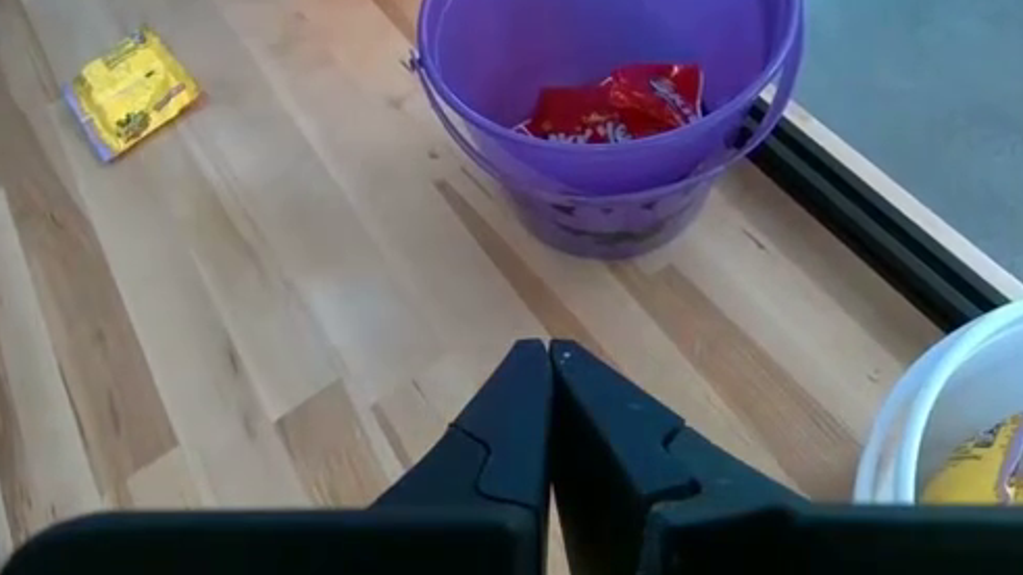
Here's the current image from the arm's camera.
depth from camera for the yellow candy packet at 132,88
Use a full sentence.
The depth of the yellow candy packet at 132,88 is 439 millimetres.
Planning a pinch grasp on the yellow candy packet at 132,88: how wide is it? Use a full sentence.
In reality, the yellow candy packet at 132,88 is 72 millimetres wide.
